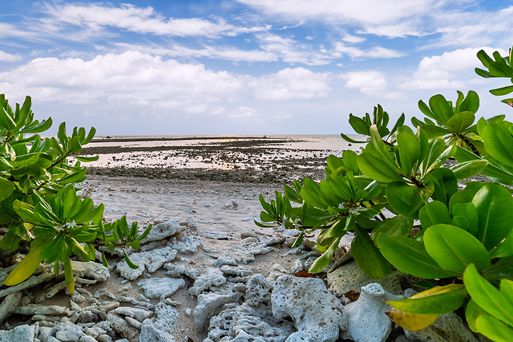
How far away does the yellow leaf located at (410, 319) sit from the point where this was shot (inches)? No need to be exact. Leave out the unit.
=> 33
